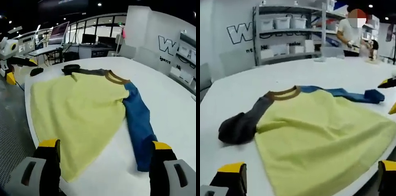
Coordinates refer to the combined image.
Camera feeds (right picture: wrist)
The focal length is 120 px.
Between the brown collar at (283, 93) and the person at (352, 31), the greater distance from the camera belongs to the person.
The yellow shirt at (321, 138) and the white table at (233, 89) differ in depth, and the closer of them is the yellow shirt.
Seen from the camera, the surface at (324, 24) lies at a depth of 226cm.
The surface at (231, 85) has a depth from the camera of 71cm.
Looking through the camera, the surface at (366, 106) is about 37cm away.
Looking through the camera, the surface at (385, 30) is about 358cm away.
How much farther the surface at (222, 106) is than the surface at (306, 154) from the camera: 23cm.
